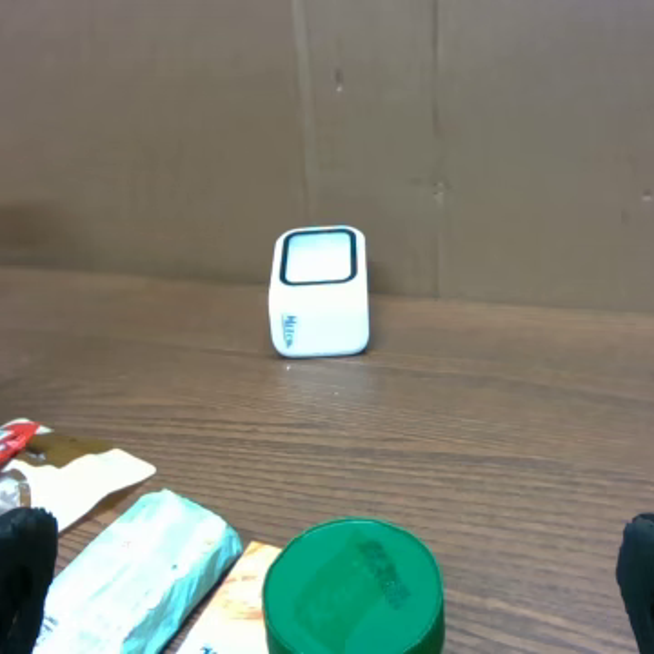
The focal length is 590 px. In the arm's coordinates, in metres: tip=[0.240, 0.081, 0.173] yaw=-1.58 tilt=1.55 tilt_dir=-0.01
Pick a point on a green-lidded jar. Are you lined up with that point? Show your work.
Green-lidded jar: at (355, 574)
Spot straight below the gripper: below the image
Gap right in the image ≈ -0.002 m
Gap up in the image ≈ 0.084 m
Image right, in the arm's axes = (cos(yaw), sin(yaw)) = (cos(-1.58), sin(-1.58)) = (-0.009, -1.000)
Image up, in the arm's axes = (-sin(yaw), cos(yaw)) = (1.000, -0.009)
Move = gap right × image right + gap up × image up = -0.002 × (-0.009, -1.000) + 0.084 × (1.000, -0.009) = (0.084, 0.001) m
New position = tip + move = (0.240, 0.081) + (0.084, 0.001) = (0.324, 0.082) m
Length of the move = √(0.084² + 0.001²) = 0.084 m
Lined up (within 0.02 m)? 0.084 ≥ 0.02, so no
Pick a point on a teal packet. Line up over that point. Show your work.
Teal packet: at (133, 584)
Spot straight below the gripper: below the image
Gap right in the image ≈ -0.115 m
Gap up in the image ≈ 0.134 m
Image right, in the arm's axes = (cos(yaw), sin(yaw)) = (cos(-1.58), sin(-1.58)) = (-0.009, -1.000)
Image up, in the arm's axes = (-sin(yaw), cos(yaw)) = (1.000, -0.009)
Move = gap right × image right + gap up × image up = -0.115 × (-0.009, -1.000) + 0.134 × (1.000, -0.009) = (0.135, 0.114) m
New position = tip + move = (0.240, 0.081) + (0.135, 0.114) = (0.375, 0.195) m
Length of the move = √(0.135² + 0.114²) = 0.177 m
Already lined up (within 0.02 m)? 0.177 ≥ 0.02, so no
